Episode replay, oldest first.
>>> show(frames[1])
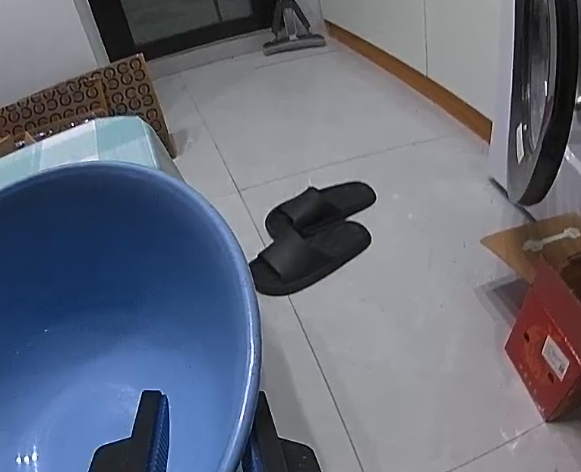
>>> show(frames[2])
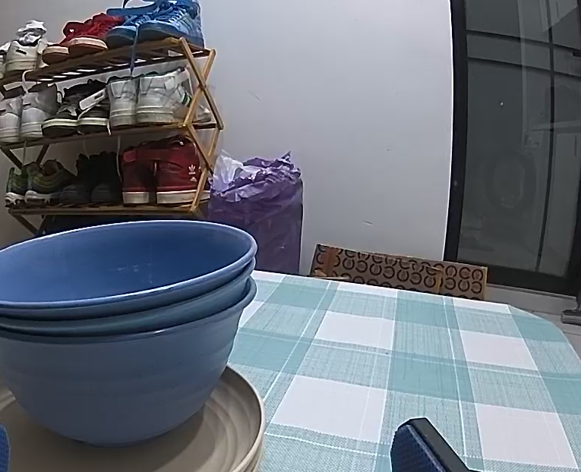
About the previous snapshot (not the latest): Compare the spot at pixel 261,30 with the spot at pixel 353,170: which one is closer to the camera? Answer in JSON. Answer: {"estimate": "spot at pixel 353,170"}
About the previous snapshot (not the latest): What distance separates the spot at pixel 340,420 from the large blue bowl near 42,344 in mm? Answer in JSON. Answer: {"estimate_mm": 609}
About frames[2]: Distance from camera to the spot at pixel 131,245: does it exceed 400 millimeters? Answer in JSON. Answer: {"estimate": false}
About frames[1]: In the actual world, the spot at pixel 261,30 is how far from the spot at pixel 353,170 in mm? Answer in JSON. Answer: {"estimate_mm": 1078}
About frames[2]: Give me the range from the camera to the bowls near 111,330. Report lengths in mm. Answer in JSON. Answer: {"estimate_mm": 173}
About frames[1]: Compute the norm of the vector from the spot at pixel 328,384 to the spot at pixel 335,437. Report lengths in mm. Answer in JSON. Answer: {"estimate_mm": 98}
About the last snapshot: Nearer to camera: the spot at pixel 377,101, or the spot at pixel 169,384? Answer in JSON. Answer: {"estimate": "spot at pixel 169,384"}
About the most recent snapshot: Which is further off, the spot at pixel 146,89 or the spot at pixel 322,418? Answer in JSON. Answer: {"estimate": "spot at pixel 146,89"}
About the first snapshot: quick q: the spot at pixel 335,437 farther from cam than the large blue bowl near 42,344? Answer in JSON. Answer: {"estimate": true}
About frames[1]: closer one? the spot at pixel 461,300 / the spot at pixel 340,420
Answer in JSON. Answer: {"estimate": "spot at pixel 340,420"}
